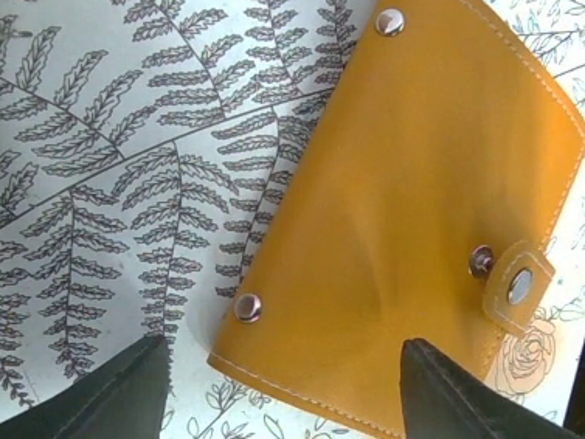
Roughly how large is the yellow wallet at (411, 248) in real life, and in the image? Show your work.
Physical size ≈ 10.3 cm
Endpoints: (330, 417), (514, 36)
Apparent size = √((514 − 330)² + (417 − 36)²) = 423 px
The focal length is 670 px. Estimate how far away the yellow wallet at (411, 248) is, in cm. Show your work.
Distance = focal length × physical size / apparent size = 670 × 10.3 / 423 = 16.3 cm
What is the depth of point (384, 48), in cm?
15.1
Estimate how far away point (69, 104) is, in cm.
13.3
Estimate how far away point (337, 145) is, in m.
0.150
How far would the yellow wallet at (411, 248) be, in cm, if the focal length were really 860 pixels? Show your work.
Distance = focal length × physical size / apparent size = 860 × 10.3 / 423 = 20.9 cm
